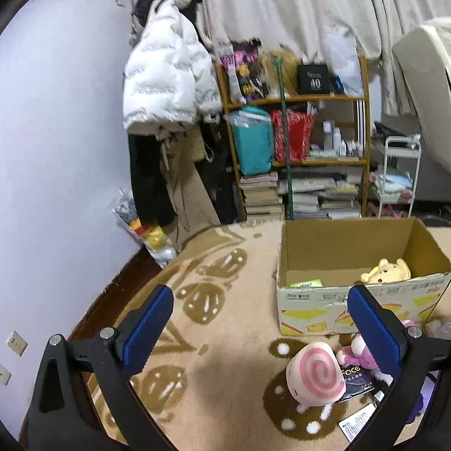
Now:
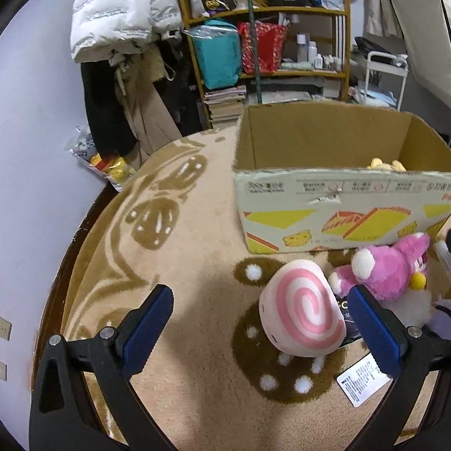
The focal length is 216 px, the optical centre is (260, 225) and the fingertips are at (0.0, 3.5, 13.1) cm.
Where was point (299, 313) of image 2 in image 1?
[314, 376]
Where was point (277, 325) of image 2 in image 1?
[299, 383]
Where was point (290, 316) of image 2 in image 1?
[308, 378]
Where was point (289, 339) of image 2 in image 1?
[306, 393]
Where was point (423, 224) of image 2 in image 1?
[414, 311]
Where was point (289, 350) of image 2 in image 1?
[306, 400]
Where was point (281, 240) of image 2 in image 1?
[305, 327]
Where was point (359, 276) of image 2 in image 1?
[355, 353]
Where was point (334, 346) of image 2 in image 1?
[338, 397]
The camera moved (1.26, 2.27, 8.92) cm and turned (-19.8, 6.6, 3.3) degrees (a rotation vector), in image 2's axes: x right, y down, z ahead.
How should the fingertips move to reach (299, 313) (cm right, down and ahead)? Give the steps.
Same point in image 1: (314, 376)
Lens distortion: too large to triangulate
Depth ≈ 14.5 cm
Right of the camera ≈ 2.8 cm
Down from the camera ≈ 6.4 cm
Offset = (right, down, depth) - fingertips = (2.8, 6.4, 14.5) - (0.0, 3.5, 13.1) = (2.8, 2.9, 1.4) cm
Would closing now pinch that exact spot? no
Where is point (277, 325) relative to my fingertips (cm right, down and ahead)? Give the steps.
Same point in image 1: (299, 383)
Lens distortion: too large to triangulate
Depth ≈ 14.1 cm
Right of the camera ≈ 1.2 cm
Down from the camera ≈ 7.0 cm
Offset = (right, down, depth) - fingertips = (1.2, 7.0, 14.1) - (0.0, 3.5, 13.1) = (1.2, 3.5, 1.0) cm
Would closing now pinch that exact spot? no
